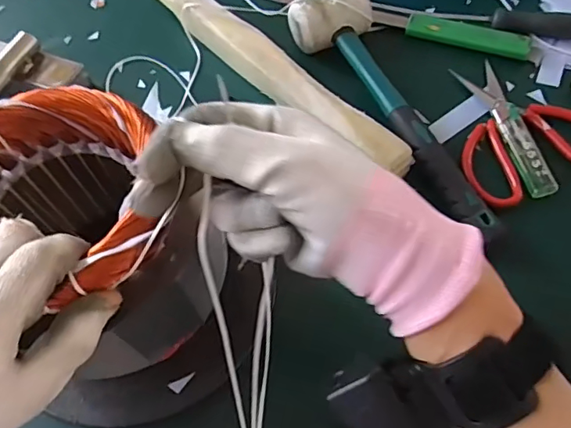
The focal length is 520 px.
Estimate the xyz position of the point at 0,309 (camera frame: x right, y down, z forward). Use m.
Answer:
(-0.116, 0.039, 0.217)

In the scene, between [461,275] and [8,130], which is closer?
[461,275]

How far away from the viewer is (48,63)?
48.6cm

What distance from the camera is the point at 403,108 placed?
1.414 feet

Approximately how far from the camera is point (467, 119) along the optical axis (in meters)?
0.447

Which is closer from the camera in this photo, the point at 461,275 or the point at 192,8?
the point at 461,275

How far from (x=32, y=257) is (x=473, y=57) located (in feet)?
1.360

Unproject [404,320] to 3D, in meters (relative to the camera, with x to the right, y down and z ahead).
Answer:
(0.054, 0.049, 0.231)

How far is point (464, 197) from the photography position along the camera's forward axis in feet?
1.270

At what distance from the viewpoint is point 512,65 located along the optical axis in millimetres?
473

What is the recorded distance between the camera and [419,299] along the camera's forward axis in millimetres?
218

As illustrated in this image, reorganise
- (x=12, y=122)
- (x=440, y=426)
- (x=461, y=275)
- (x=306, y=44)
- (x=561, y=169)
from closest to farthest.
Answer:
(x=461, y=275) → (x=440, y=426) → (x=12, y=122) → (x=561, y=169) → (x=306, y=44)

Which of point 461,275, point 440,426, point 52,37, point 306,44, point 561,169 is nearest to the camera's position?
point 461,275

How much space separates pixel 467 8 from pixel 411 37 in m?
0.073

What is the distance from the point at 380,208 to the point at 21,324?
0.158 meters

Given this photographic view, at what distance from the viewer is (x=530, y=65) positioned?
471 millimetres

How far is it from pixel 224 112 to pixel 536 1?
425 millimetres

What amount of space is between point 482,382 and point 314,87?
0.959ft

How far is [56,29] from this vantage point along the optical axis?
0.539m

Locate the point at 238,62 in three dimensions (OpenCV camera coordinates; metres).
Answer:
(-0.040, -0.132, 0.458)

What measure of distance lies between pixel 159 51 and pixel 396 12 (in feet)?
0.768

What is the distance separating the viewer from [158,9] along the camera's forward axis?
0.546m

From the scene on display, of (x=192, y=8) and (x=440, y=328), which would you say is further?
(x=192, y=8)
